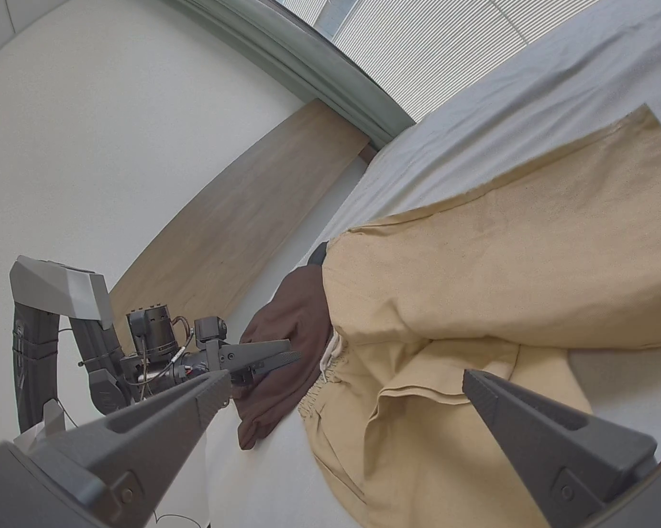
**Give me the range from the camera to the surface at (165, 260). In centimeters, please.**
81.3 centimeters

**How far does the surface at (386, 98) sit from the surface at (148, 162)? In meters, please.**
1.126 meters

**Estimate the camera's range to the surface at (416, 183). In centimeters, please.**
48.7 centimeters

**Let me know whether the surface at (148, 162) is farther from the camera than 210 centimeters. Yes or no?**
no

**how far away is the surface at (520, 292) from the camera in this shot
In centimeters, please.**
12.1 centimeters

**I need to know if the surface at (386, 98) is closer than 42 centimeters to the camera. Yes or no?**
no

